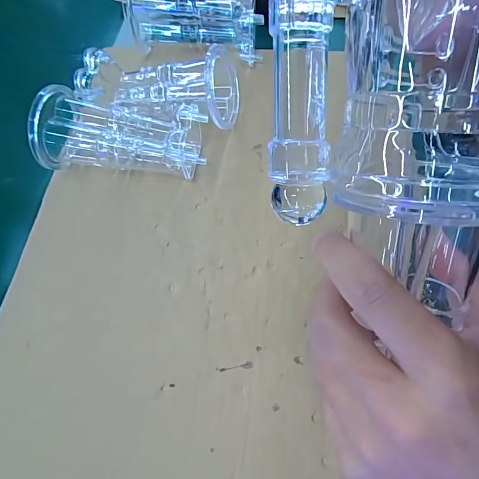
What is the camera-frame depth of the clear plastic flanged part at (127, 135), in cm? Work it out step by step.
Edges: (27, 124), (201, 137)
Physical size across the line of sight ~ 15.5 cm
Apparent size = sqrt((201 - 27)**2 + (137 - 124)**2) = 174 px
Focal length ~ 350 px
Distance from the camera = focal length * physical size / apparent size = 350 * 15.5 / 174 = 31.2 cm
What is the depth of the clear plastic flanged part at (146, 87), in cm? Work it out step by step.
Edges: (75, 71), (240, 99)
Physical size across the line of sight ~ 15.7 cm
Apparent size = sqrt((240 - 75)**2 + (99 - 71)**2) = 167 px
Distance from the camera = focal length * physical size / apparent size = 350 * 15.7 / 167 = 32.9 cm
